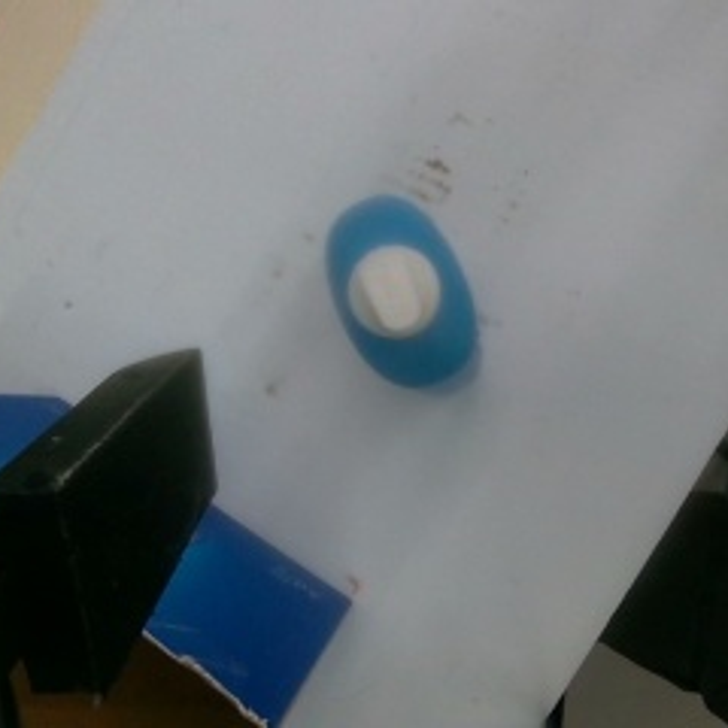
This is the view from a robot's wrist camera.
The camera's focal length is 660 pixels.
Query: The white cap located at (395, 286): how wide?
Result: 3.1 centimetres
